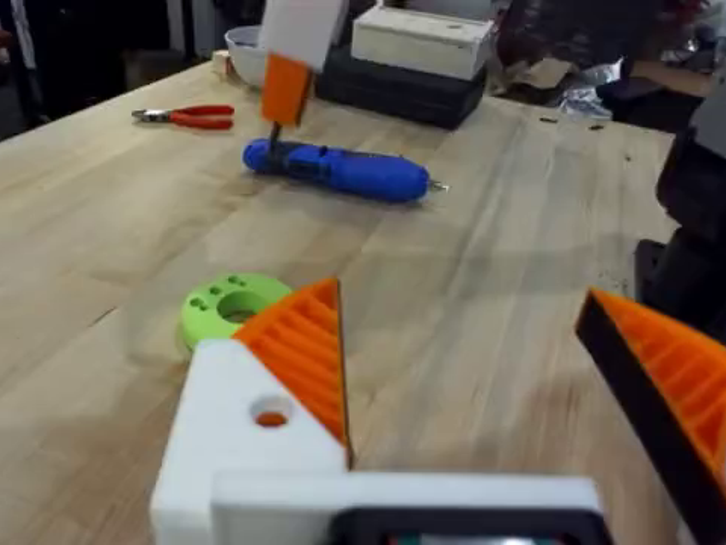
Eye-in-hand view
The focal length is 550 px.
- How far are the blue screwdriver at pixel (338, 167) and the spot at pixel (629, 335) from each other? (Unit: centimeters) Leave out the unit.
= 43.4
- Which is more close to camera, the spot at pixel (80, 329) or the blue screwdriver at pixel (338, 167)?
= spot at pixel (80, 329)
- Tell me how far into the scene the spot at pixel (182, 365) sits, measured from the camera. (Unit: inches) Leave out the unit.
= 14.6
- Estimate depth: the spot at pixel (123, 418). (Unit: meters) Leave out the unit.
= 0.330
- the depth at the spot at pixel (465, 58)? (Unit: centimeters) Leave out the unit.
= 77.3
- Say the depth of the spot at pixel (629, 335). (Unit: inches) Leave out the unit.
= 6.9
